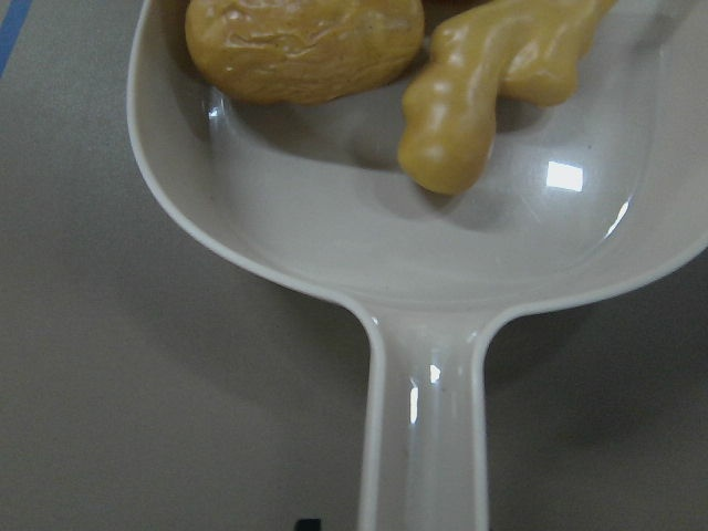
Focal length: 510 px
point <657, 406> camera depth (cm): 19.9
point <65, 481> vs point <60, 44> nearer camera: point <65, 481>
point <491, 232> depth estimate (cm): 21.3
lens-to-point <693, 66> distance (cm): 21.8
